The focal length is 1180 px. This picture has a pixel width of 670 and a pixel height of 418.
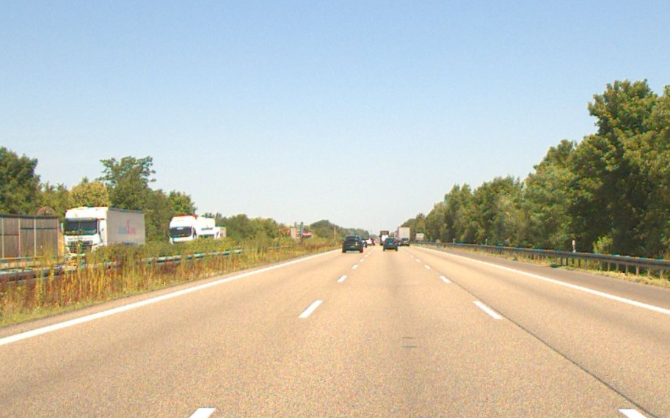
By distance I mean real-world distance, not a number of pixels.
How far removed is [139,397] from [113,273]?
2031 cm

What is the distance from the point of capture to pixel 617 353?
15559 mm

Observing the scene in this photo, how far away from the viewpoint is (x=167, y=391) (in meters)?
11.8

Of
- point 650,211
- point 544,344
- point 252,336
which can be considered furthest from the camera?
point 650,211

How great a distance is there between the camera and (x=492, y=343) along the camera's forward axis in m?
16.9

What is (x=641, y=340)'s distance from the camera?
17509mm

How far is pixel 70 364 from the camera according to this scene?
1448 centimetres

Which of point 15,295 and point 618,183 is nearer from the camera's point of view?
point 15,295

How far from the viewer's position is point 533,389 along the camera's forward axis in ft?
39.0

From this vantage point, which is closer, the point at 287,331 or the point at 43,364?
the point at 43,364

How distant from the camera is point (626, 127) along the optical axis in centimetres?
5878

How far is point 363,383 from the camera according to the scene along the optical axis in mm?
12229

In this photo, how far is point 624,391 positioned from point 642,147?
4864cm

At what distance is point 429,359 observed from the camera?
14.8 m

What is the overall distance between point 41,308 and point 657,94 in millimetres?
43517

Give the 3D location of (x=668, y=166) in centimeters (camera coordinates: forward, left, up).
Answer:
(5000, -1428, 175)

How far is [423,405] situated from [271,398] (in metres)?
1.52

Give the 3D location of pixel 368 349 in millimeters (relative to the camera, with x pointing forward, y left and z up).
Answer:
(16049, -461, -1820)

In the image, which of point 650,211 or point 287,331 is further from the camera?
point 650,211

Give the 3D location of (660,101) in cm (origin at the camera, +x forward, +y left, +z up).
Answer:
(5155, -1435, 452)

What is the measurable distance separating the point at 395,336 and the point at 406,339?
0.45m

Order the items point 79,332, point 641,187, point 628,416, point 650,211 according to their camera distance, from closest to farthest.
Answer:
point 628,416 < point 79,332 < point 650,211 < point 641,187

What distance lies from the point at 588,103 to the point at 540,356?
155ft
